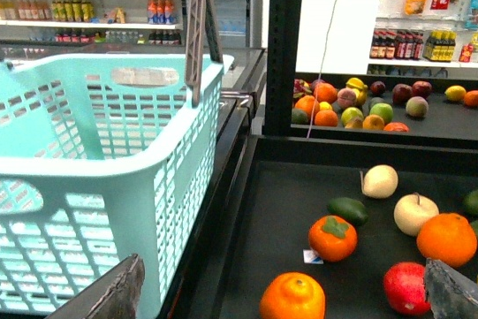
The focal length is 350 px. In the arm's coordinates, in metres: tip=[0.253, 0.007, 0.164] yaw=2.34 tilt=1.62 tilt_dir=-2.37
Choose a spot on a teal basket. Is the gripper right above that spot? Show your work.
Teal basket: at (86, 173)
Where the gripper would land: below the image
Error right in the image ≈ -0.102 m
Error up in the image ≈ 0.102 m
Image right, in the arm's axes = (cos(yaw), sin(yaw)) = (cos(2.34), sin(2.34)) = (-0.696, 0.718)
Image up, in the arm's axes = (-sin(yaw), cos(yaw)) = (-0.718, -0.696)
Move = error right × image right + error up × image up = -0.102 × (-0.696, 0.718) + 0.102 × (-0.718, -0.696) = (-0.002, -0.144) m
Goal = tip + move = (0.253, 0.007) + (-0.002, -0.144) = (0.251, -0.137) m
Distance to move = √((-0.002)² + (-0.144)²) = 0.144 m
Lined up (within 0.02 m)? 0.144 ≥ 0.02, so no
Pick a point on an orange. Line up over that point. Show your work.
Orange: at (292, 307)
Where the gripper would land: below the image
Error right in the image ≈ 0.055 m
Error up in the image ≈ 0.268 m
Image right, in the arm's axes = (cos(yaw), sin(yaw)) = (cos(2.34), sin(2.34)) = (-0.696, 0.718)
Image up, in the arm's axes = (-sin(yaw), cos(yaw)) = (-0.718, -0.696)
Move = error right × image right + error up × image up = 0.055 × (-0.696, 0.718) + 0.268 × (-0.718, -0.696) = (-0.231, -0.147) m
Goal = tip + move = (0.253, 0.007) + (-0.231, -0.147) = (0.022, -0.140) m
Distance to move = √((-0.231)² + (-0.147)²) = 0.274 m
Lined up before moving (within 0.02 m)? 0.274 ≥ 0.02, so no
